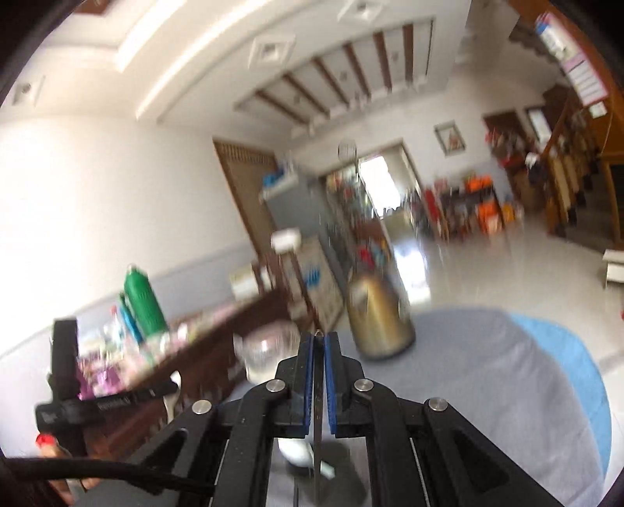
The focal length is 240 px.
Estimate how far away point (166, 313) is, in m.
1.46
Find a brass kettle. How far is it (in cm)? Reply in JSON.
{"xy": [382, 330], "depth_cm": 51.8}
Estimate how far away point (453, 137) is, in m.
3.32
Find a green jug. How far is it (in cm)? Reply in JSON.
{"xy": [146, 309], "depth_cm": 79.4}
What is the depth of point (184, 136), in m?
1.95
